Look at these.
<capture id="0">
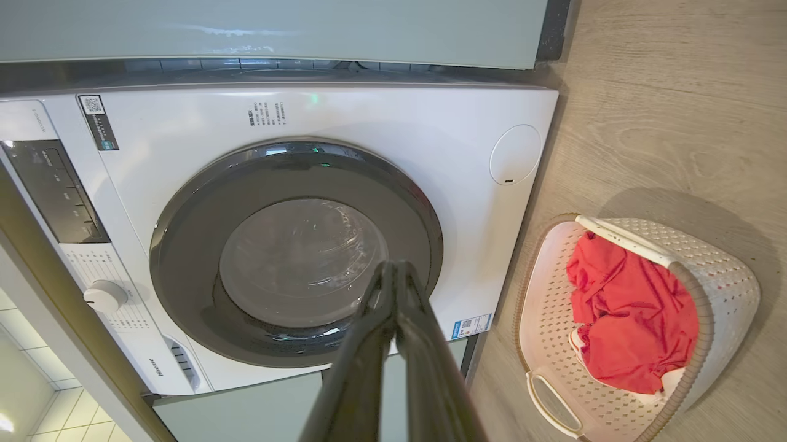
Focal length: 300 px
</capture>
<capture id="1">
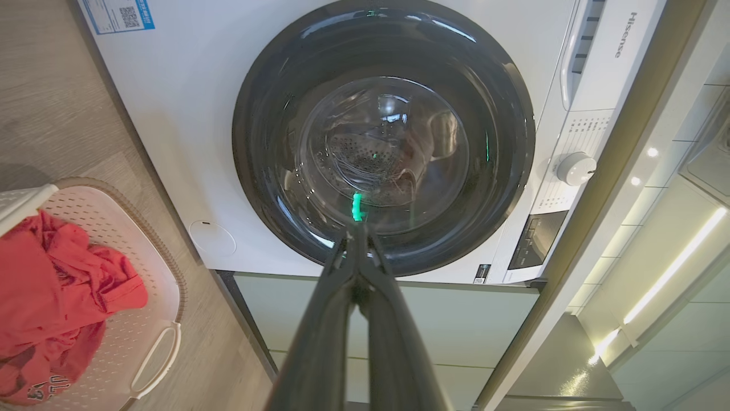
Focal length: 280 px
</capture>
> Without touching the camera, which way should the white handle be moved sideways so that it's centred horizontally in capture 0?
left
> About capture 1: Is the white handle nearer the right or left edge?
left
